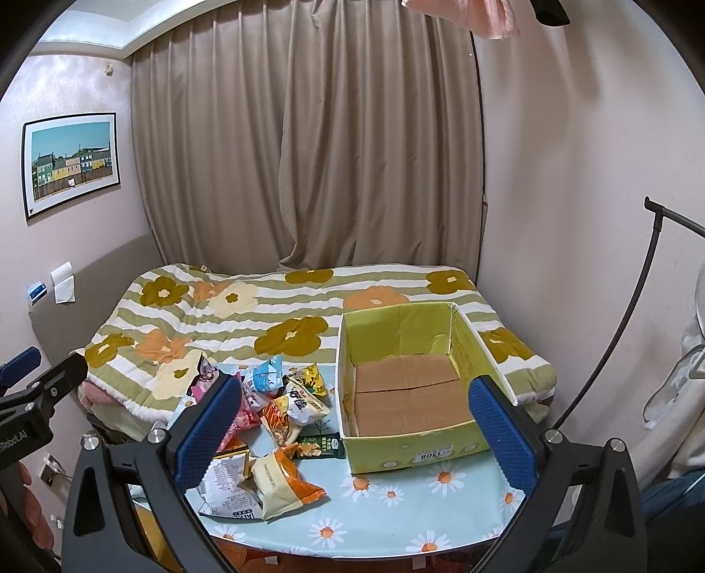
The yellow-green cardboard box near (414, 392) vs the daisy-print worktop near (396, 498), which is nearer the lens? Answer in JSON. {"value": "daisy-print worktop"}
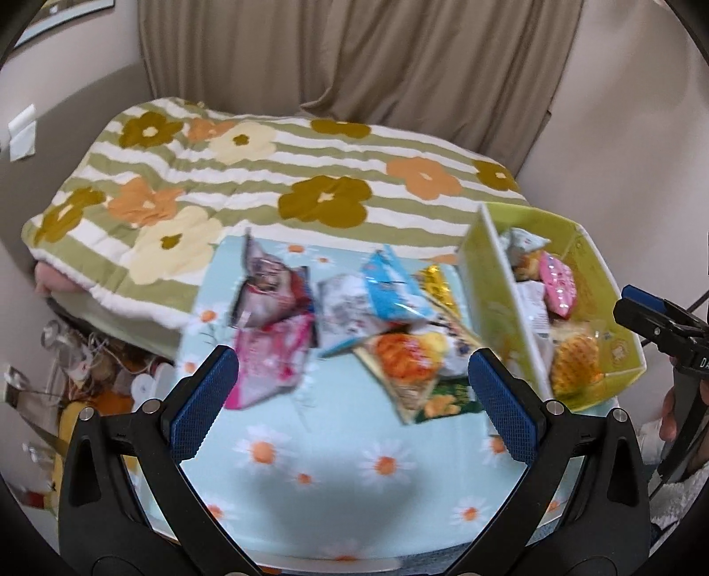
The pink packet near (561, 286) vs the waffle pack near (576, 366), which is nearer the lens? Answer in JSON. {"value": "waffle pack"}
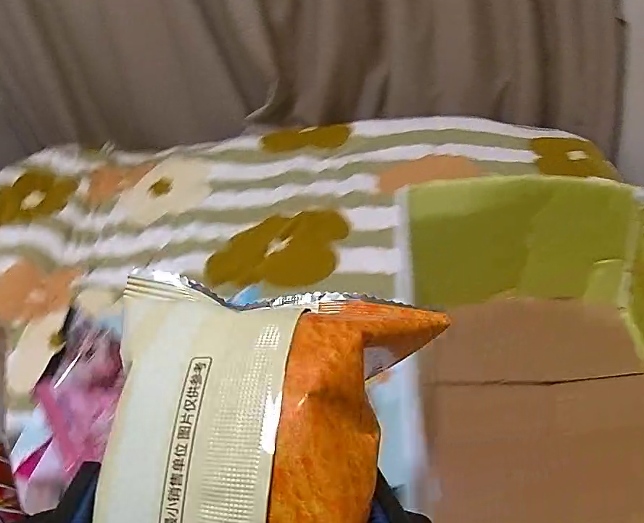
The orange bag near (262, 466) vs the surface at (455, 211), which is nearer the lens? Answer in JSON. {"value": "orange bag near (262, 466)"}
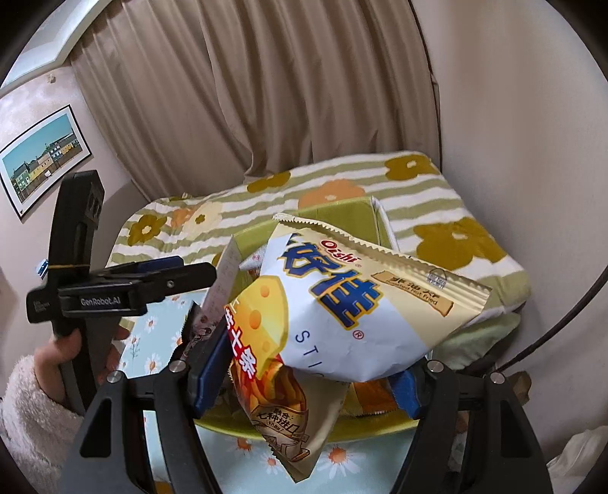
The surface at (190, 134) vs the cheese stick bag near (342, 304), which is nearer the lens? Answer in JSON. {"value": "cheese stick bag near (342, 304)"}
